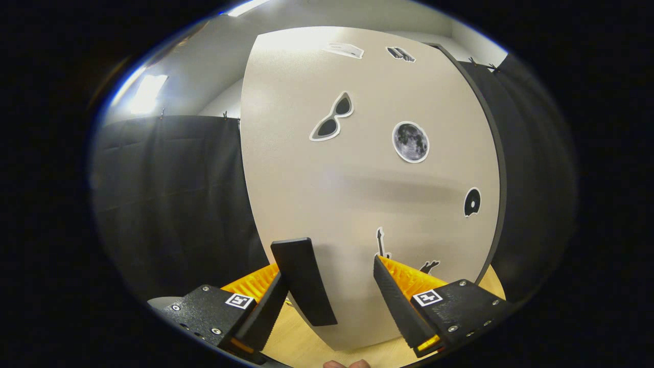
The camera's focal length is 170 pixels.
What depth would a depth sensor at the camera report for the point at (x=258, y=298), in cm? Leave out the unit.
7.4

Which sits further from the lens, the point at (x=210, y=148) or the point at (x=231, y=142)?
point at (x=231, y=142)

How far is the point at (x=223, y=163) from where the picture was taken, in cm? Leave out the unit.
93.8

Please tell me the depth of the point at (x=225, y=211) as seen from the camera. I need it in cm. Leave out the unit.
88.9

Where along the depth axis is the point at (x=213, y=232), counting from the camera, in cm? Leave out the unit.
78.4

